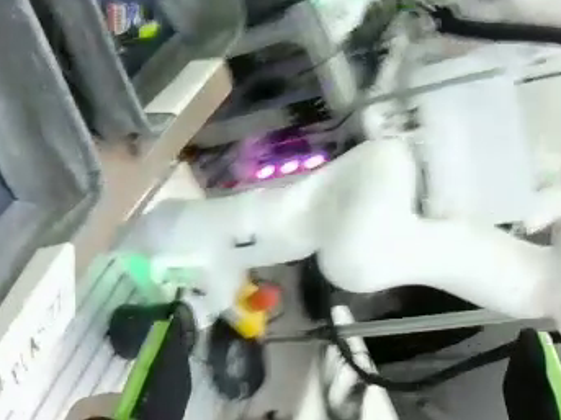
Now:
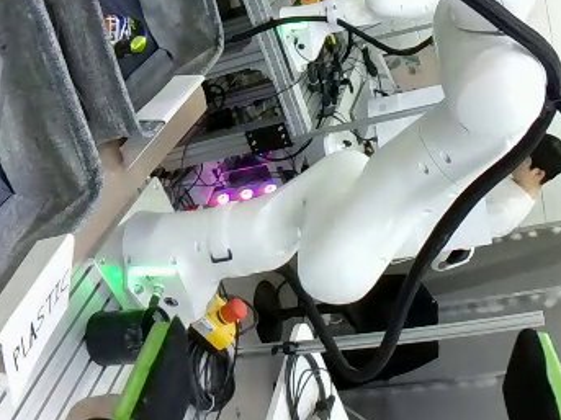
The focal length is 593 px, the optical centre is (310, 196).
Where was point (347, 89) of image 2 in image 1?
[387, 59]
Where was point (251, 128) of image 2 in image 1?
[293, 99]
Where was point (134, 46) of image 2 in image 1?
[144, 34]
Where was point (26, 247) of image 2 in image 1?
[27, 256]
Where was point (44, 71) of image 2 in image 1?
[36, 72]
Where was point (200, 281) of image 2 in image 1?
[225, 272]
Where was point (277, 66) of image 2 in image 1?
[313, 38]
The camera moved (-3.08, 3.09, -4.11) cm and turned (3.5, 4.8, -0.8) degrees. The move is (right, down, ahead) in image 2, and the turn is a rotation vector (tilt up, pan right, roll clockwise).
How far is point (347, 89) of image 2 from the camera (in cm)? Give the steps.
Same point in image 1: (387, 59)
Lens distortion: small
Corrected for the turn = (387, 59) rotated by (-3.5, -4.8, 0.8) degrees = (338, 98)
Parallax in x = 338 - 347 = -9 px, too small to triangulate
Estimated depth: about 222.3 cm
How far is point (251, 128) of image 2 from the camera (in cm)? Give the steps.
Same point in image 1: (293, 99)
Lens distortion: small
Corrected for the turn = (293, 99) rotated by (-3.5, -4.8, 0.8) degrees = (244, 135)
Parallax in x = 244 - 251 = -7 px, too small to triangulate
Estimated depth: about 212.1 cm
